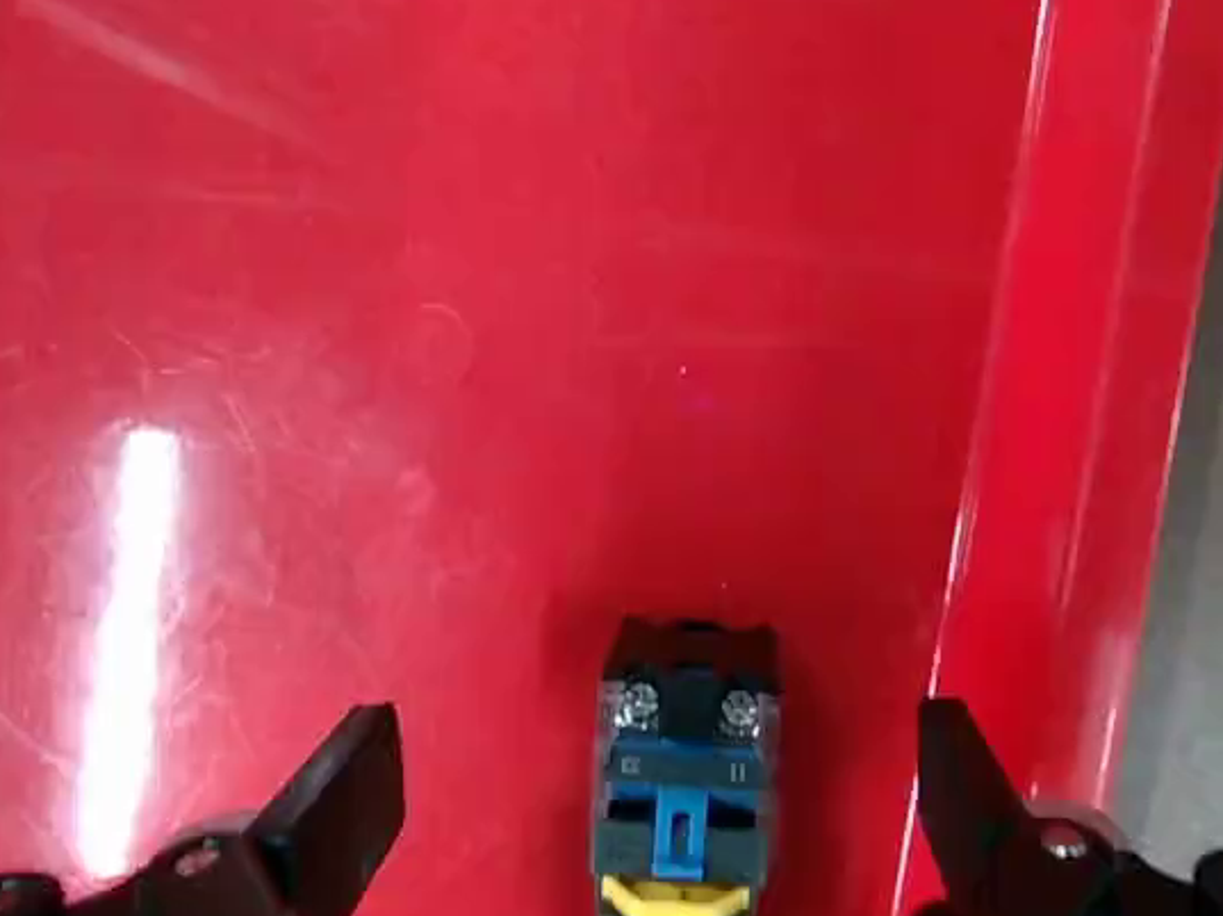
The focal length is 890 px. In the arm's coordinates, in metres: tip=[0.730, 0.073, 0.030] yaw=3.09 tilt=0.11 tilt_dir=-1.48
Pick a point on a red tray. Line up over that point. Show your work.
Red tray: pixel (518, 249)
Spot straight below the gripper: (667, 711)
Error right in the image ≈ -0.030 m
Error up in the image ≈ 0.085 m
Image right, in the arm's axes = (cos(yaw), sin(yaw)) = (cos(3.09), sin(3.09)) = (-0.999, 0.052)
Image up, in the arm's axes = (-sin(yaw), cos(yaw)) = (-0.052, -0.999)
Move = error right × image right + error up × image up = -0.030 × (-0.999, 0.052) + 0.085 × (-0.052, -0.999) = (0.026, -0.086) m
Goal = tip + move = (0.730, 0.073) + (0.026, -0.086) = (0.756, -0.013) m
Length of the move = √(0.026² + (-0.086)²) = 0.090 m
Lined up already (within 0.02 m)? 0.090 ≥ 0.02, so no
